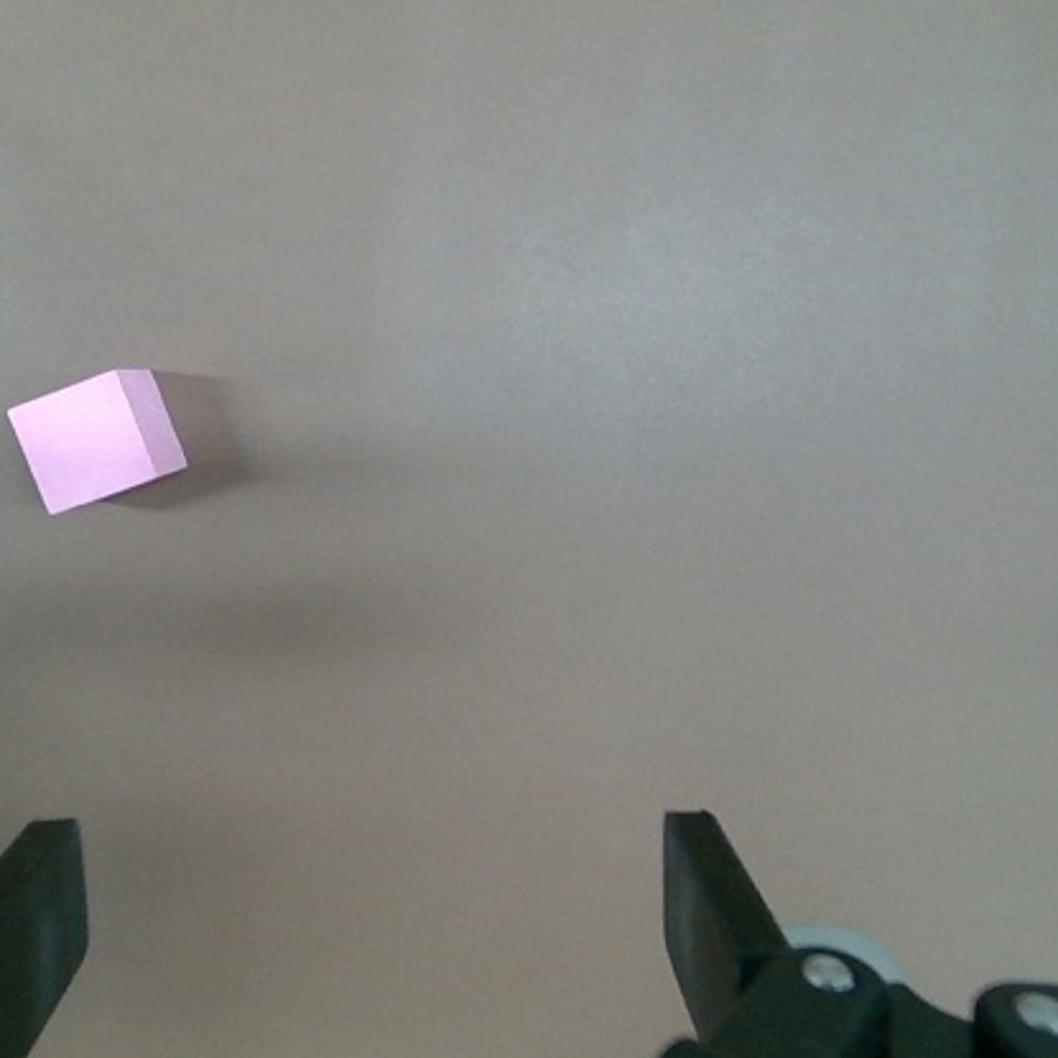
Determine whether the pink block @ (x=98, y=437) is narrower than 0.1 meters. Yes
